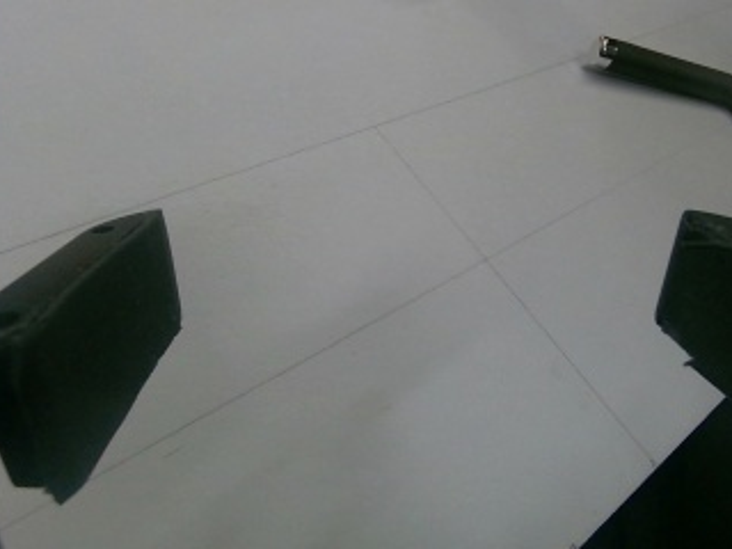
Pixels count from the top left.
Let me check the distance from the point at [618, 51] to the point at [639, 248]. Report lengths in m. 0.139 metres
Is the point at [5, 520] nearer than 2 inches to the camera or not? no
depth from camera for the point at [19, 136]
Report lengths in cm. 21.7 centimetres
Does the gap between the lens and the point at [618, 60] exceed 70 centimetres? no
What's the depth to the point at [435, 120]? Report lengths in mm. 270 millimetres
